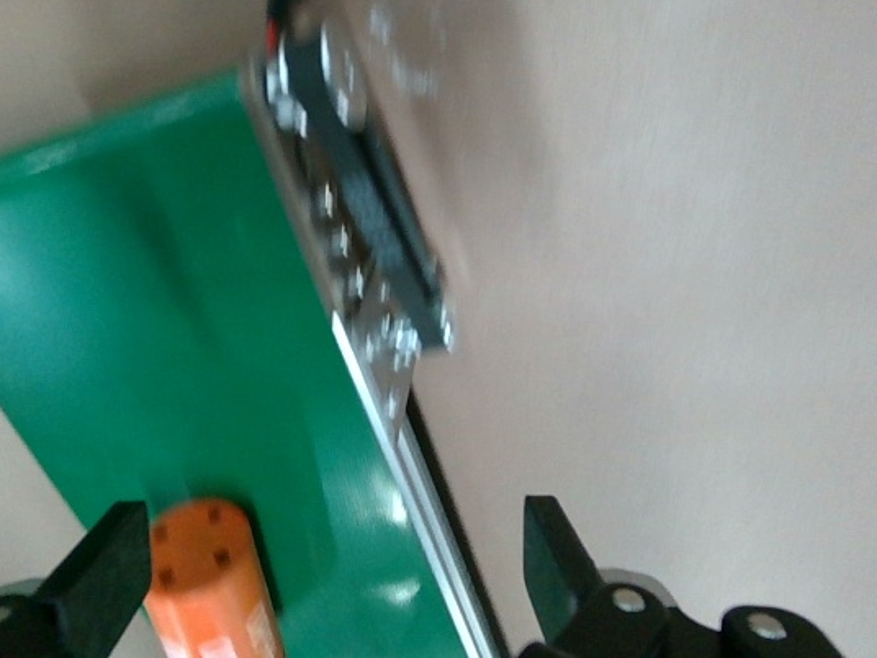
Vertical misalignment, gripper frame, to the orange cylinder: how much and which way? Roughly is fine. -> Down by 0.06 m
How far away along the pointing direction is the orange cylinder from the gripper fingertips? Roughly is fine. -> 0.05 m
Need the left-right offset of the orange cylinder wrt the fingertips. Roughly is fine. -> Left by 0.05 m
